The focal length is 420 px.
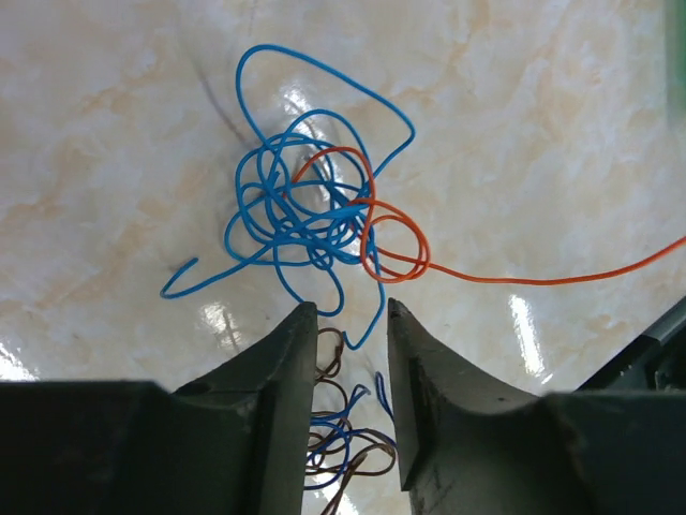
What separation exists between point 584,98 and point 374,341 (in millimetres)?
194

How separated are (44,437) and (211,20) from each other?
0.166 metres

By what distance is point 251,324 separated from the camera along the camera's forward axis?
0.194 metres

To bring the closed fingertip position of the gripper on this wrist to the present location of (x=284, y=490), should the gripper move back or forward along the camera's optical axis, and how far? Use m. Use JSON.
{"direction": "back", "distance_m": 0.074}

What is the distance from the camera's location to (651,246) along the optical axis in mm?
320

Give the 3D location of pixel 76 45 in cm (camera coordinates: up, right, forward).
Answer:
(7.3, -9.3, 14.2)

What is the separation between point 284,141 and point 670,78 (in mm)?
277

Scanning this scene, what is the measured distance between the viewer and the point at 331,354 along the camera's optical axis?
0.216 m

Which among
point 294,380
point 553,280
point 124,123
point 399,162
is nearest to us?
point 294,380

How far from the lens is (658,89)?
0.917ft

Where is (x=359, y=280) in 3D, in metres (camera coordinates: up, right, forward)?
(-0.011, 0.006, 0.213)

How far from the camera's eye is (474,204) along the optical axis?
0.234 meters

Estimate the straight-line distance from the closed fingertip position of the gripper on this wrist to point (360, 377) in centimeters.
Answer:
9.1

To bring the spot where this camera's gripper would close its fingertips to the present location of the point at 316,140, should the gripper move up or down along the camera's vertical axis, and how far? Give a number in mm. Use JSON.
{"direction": "up", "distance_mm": 71}

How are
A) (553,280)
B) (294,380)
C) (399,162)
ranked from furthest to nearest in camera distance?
(553,280) → (399,162) → (294,380)

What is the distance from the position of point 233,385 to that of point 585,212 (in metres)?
0.275

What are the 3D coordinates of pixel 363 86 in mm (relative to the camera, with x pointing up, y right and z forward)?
(78, 7, 190)

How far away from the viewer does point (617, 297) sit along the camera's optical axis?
31.7cm

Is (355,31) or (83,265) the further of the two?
(355,31)

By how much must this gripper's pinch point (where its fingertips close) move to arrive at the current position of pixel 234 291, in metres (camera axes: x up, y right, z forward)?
(0.004, -0.052, 0.037)

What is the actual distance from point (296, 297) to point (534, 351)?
183 millimetres

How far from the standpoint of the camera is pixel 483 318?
10.18 inches

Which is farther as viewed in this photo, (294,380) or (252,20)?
(252,20)

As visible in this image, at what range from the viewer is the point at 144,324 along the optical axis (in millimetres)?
173

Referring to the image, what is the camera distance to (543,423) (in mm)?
32

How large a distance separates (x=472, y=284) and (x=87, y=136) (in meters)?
0.203

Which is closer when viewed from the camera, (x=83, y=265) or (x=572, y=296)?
(x=83, y=265)
